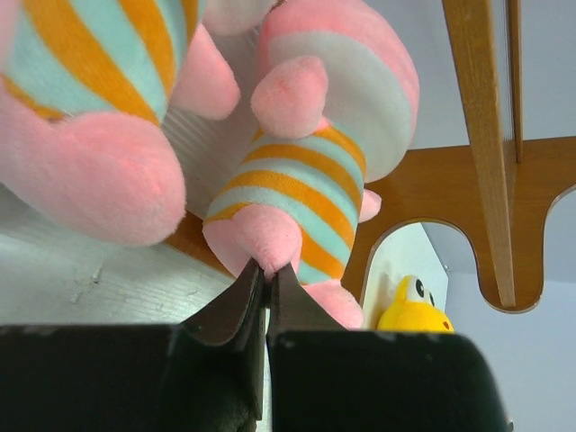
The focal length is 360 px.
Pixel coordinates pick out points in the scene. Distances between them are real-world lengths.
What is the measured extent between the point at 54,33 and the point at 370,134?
141 mm

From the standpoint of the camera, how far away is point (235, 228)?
0.142m

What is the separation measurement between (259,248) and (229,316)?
53 millimetres

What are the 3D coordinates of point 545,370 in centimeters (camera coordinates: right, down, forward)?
(55.3, 32.0, 74.5)

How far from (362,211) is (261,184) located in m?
0.100

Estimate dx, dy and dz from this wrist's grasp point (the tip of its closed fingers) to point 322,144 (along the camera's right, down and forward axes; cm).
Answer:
(2.2, -5.2, 1.6)

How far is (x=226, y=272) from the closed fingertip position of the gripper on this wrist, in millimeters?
85

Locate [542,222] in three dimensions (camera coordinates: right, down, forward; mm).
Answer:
(198, 2, 270)

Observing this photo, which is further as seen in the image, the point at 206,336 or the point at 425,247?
the point at 425,247

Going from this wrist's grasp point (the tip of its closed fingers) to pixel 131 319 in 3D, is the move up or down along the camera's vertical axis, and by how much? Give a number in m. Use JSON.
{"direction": "down", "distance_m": 0.035}

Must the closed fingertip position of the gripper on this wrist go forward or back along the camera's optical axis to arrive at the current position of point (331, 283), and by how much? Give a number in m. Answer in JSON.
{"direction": "forward", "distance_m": 0.024}

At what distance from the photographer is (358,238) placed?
34.4 cm

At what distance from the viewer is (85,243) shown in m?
0.163

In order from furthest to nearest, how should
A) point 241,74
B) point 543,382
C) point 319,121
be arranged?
point 543,382 → point 241,74 → point 319,121

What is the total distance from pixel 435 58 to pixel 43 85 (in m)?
0.401

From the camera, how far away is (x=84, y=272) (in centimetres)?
16.2

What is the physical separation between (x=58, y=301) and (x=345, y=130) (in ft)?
0.503

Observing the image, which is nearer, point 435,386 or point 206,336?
point 435,386

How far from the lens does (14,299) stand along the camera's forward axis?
140 mm

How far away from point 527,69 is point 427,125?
0.133 m

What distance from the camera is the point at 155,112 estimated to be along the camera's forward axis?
0.330 feet

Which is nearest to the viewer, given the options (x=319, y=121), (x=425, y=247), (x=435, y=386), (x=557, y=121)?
(x=435, y=386)

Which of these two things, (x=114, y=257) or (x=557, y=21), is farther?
(x=557, y=21)

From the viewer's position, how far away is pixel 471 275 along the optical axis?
35.50 inches

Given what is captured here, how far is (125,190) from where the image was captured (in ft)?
0.262

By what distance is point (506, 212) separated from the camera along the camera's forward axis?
142mm

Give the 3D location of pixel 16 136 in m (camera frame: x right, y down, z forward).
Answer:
(-0.057, -0.018, 0.073)
